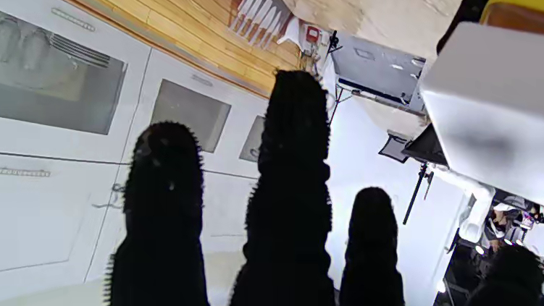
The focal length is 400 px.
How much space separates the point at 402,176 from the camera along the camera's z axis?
12.452 feet

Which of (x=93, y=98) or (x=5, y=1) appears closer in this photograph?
(x=5, y=1)

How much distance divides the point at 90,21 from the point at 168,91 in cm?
19.8

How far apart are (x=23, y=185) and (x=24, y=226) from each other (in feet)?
0.203

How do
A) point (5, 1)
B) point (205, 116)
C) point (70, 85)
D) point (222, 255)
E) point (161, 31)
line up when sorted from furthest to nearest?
1. point (222, 255)
2. point (205, 116)
3. point (161, 31)
4. point (70, 85)
5. point (5, 1)

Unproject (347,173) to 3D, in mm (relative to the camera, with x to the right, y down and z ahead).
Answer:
(800, 219, 4081)

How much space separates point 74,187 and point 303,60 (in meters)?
0.750

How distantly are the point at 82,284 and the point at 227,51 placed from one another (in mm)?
530

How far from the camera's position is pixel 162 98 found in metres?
0.784

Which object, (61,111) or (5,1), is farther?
(61,111)

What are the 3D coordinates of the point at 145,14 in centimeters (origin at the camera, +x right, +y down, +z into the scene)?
(-20.4, -23.1, 69.8)

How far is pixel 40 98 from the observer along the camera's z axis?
59.0cm

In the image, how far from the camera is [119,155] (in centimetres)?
73.3

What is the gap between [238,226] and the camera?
1.157 meters

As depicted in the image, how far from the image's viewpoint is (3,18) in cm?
52.5

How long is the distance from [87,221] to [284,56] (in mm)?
650

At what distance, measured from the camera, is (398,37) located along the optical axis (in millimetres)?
845

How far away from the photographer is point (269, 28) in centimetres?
101.7

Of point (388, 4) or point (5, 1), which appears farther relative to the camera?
point (388, 4)

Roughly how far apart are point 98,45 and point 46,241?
0.997 ft

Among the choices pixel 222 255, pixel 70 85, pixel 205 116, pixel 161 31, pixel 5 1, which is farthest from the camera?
pixel 222 255

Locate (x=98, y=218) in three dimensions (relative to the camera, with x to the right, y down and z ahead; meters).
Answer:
(-0.286, 0.110, 0.728)

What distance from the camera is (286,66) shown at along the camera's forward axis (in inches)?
44.87
